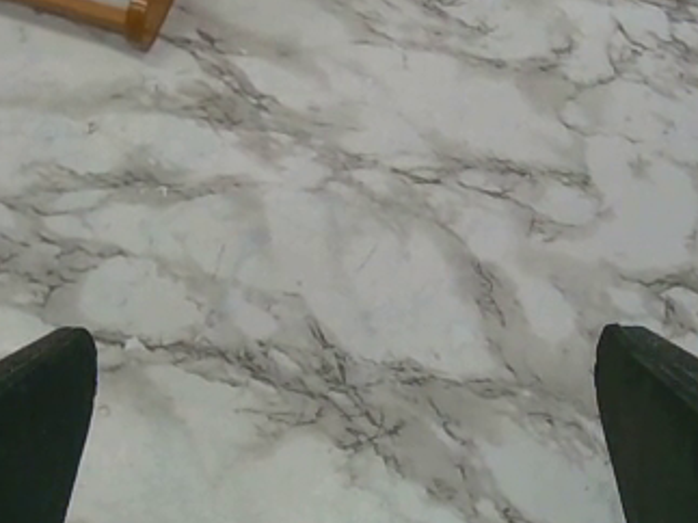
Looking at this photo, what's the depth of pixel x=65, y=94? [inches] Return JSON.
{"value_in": 19.8}

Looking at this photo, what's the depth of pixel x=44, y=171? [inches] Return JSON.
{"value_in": 19.1}

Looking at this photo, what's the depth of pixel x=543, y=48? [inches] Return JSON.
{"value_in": 22.2}

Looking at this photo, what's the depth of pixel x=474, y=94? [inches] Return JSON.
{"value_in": 21.3}

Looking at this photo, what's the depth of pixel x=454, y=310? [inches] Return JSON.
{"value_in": 19.1}

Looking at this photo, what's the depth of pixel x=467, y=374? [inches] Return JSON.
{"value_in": 18.5}

